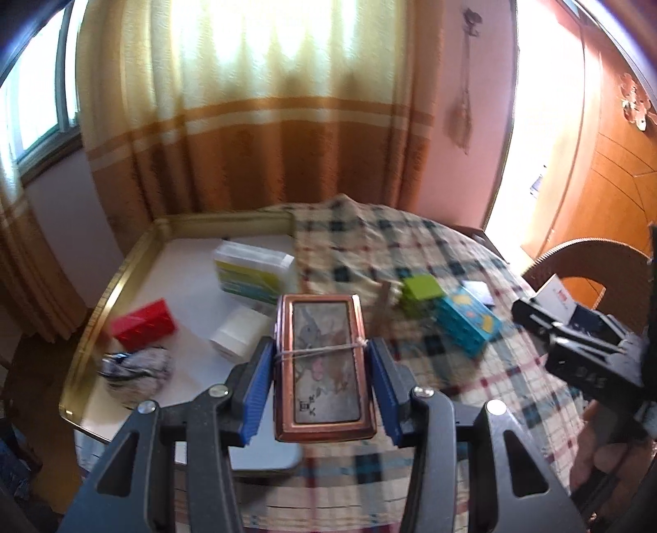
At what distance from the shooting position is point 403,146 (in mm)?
549

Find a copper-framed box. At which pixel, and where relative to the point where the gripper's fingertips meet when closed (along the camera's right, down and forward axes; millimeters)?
(324, 367), offset (2, 3, -26)

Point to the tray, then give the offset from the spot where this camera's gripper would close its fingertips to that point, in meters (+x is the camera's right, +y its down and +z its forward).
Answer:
[122,270], offset (-0.217, -0.046, 0.082)

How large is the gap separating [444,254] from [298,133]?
18.43 inches

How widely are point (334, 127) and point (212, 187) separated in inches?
13.67

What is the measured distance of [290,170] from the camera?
620 millimetres

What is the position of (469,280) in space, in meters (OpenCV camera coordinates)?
(0.196, 0.000, 0.293)

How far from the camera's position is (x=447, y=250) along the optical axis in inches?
13.23

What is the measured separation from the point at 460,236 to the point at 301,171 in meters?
0.439

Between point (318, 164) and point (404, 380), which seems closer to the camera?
point (404, 380)

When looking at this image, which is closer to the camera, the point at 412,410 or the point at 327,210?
the point at 412,410

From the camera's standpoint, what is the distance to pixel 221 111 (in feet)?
1.574

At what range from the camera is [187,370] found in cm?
19.1

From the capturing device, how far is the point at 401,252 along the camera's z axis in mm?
336

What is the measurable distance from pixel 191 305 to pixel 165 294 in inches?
1.70

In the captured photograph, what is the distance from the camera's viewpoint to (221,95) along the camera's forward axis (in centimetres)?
45.9

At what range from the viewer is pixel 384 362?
0.093m

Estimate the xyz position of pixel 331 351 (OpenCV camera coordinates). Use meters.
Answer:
(0.004, 0.032, 0.110)

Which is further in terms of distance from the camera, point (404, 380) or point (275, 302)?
point (275, 302)
